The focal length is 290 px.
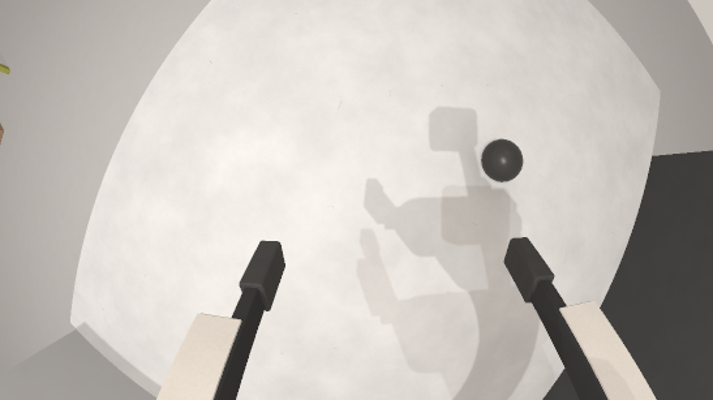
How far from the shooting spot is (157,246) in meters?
0.256

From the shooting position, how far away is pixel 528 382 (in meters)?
0.297

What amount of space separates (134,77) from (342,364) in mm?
1374

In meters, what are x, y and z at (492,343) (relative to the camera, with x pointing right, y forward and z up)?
(0.156, 0.288, -0.171)

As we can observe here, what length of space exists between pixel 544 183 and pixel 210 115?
36.8cm

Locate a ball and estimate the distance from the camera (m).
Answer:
(502, 160), 0.240 m

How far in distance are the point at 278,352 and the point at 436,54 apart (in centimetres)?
35.4

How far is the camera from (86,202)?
0.947 metres

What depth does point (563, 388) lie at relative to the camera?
429 mm

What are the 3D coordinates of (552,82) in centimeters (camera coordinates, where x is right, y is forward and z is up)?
(24.1, 28.4, 14.6)

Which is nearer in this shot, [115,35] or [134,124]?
[134,124]

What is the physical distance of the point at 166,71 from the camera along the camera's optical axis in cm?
25.0

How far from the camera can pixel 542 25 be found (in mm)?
281

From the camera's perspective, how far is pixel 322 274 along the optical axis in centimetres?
27.0

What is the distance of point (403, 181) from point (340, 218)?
0.068 meters

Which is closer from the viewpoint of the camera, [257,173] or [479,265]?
[257,173]

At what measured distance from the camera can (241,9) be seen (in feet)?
0.832

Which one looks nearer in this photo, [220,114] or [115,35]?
[220,114]
